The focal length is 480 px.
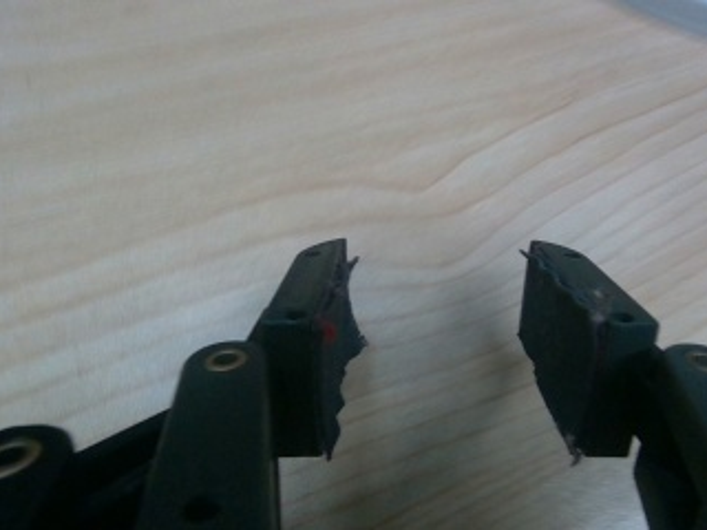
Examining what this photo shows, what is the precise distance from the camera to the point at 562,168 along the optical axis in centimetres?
13.8

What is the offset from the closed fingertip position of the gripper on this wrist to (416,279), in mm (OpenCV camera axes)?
(-2, -4, 14)

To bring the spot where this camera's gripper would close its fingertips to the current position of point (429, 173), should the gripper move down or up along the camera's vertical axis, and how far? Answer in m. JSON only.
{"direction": "up", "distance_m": 0.035}

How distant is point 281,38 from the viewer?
0.594ft

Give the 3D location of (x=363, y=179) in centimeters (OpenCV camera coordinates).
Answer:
(0.3, -2.5, 14.4)

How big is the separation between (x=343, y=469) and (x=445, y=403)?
0.027m

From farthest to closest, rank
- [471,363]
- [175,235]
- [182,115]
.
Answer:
1. [182,115]
2. [175,235]
3. [471,363]

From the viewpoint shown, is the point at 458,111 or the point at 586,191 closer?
the point at 586,191

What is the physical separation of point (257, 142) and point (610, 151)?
110 mm

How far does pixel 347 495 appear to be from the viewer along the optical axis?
0.103m

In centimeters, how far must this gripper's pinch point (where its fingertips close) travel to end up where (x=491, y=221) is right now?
3.4

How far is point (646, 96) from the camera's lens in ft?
0.487

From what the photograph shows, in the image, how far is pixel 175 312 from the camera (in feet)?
0.427

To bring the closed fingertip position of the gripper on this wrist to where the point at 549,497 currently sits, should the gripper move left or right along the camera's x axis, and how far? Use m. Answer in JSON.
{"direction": "right", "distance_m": 0.022}

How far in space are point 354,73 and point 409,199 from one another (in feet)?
0.191

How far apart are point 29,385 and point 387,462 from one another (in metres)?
0.091

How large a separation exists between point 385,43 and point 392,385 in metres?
0.125

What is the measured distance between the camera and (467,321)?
11.9 centimetres

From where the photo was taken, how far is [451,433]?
0.106m

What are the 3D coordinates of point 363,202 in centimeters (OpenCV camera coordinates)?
(0.3, -1.8, 14.0)

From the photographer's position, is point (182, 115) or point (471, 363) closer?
point (471, 363)

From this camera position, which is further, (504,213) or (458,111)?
(458,111)

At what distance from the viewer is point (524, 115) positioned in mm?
149

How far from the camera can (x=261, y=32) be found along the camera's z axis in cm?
18.4

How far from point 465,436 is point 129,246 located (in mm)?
106

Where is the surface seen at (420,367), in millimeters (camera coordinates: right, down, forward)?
(16, 25, 114)

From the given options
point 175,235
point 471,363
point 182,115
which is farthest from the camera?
point 182,115
